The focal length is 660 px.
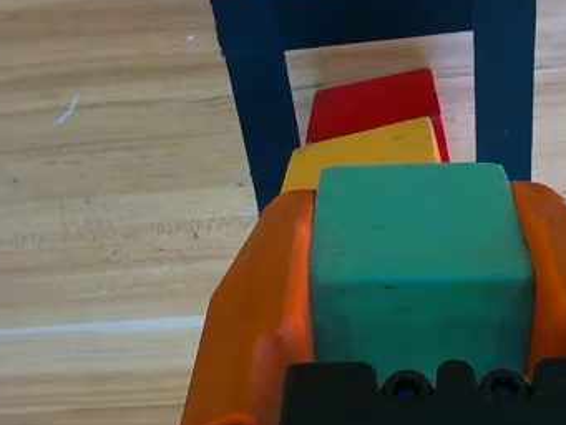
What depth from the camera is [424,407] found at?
7.3 cm

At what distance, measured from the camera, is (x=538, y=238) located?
111 mm

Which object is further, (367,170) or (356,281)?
(367,170)

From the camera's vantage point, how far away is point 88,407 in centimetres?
31.9

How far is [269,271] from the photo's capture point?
0.362 feet

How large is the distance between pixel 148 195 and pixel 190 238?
0.023 meters

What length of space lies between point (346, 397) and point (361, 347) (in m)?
0.047

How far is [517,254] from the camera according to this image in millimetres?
112

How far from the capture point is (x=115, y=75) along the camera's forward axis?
0.745ft

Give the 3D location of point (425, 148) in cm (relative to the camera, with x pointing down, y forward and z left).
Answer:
(-1.6, 16.4, -3.7)

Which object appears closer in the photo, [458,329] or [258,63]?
[458,329]

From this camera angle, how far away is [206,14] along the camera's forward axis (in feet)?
0.693

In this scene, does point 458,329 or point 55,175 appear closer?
point 458,329

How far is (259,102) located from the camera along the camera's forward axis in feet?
0.739

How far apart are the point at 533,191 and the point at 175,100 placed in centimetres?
14.0

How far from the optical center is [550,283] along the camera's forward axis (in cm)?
10.3

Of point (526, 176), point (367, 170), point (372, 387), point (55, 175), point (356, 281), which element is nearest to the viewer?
point (372, 387)

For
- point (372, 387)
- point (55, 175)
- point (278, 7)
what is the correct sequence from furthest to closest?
point (55, 175)
point (278, 7)
point (372, 387)

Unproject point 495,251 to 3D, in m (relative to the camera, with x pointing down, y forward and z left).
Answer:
(0.007, 0.114, -0.038)

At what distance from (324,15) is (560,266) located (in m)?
0.130

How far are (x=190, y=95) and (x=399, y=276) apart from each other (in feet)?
0.445

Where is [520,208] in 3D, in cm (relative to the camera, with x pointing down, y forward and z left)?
(-0.1, 12.1, -4.5)

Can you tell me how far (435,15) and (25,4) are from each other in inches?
5.18
